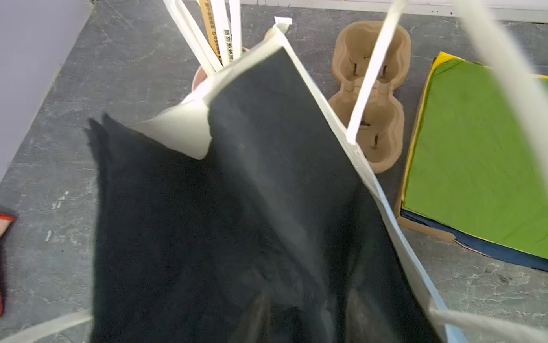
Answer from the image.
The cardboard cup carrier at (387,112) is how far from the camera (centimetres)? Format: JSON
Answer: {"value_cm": 32.9}
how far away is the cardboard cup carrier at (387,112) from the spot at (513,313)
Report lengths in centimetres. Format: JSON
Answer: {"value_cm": 26.1}
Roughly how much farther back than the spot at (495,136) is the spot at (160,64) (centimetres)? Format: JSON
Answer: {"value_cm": 25.3}
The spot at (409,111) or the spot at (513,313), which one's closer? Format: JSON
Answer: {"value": "spot at (513,313)"}
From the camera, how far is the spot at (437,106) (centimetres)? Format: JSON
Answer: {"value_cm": 30.6}
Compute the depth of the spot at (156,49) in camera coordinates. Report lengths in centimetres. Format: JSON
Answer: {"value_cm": 55.1}
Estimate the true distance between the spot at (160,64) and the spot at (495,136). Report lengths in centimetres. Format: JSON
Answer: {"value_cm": 56.6}
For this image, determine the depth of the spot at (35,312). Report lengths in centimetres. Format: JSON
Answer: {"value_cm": 47.7}
